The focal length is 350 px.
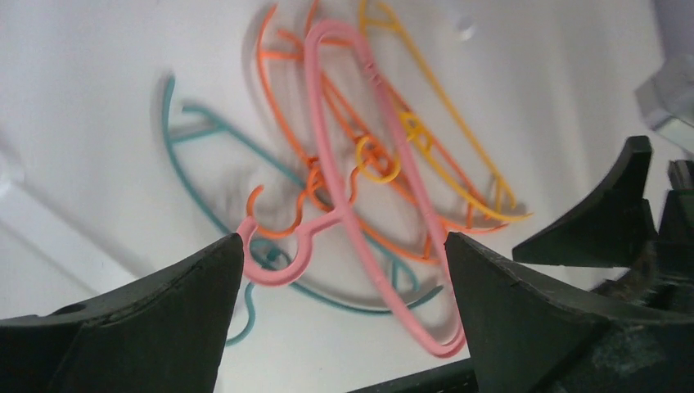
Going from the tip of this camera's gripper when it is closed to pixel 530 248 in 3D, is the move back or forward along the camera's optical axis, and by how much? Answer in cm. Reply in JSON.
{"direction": "forward", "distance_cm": 12.1}

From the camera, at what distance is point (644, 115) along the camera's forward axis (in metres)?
0.159

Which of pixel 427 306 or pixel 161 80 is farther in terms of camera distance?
pixel 427 306

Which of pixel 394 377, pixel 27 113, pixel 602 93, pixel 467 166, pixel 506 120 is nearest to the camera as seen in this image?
pixel 27 113

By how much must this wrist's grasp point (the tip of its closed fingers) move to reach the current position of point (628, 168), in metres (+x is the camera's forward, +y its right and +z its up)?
(0.060, 0.170, 0.036)

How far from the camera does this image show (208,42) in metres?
0.391

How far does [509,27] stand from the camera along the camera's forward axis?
54.6cm

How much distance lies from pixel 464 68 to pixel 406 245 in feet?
0.892

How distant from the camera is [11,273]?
1.008ft

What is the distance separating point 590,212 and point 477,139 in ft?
0.907

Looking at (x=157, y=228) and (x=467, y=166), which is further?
(x=467, y=166)

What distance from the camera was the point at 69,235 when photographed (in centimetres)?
31.1

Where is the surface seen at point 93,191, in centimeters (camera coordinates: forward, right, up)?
(33.5, -24.5, 0.7)

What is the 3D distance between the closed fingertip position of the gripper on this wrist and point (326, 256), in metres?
0.257

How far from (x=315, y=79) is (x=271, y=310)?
257 millimetres

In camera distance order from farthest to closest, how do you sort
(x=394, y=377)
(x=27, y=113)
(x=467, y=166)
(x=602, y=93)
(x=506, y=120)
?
(x=602, y=93)
(x=506, y=120)
(x=467, y=166)
(x=394, y=377)
(x=27, y=113)

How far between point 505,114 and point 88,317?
55.2 centimetres

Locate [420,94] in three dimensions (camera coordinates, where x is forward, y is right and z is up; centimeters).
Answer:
(47.3, 9.6, 13.9)

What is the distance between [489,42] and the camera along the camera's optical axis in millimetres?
528

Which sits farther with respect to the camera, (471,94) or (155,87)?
(471,94)

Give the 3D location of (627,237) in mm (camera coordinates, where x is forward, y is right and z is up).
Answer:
(232, 186, -27)

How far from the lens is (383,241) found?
41.3 centimetres

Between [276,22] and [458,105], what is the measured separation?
0.867 ft

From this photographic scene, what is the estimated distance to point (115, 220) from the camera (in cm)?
33.8

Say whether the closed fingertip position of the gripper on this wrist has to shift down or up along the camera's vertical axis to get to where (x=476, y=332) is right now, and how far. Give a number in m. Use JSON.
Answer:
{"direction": "down", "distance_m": 0.027}

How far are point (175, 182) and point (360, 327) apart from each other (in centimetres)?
25.7

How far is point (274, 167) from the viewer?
1.294ft
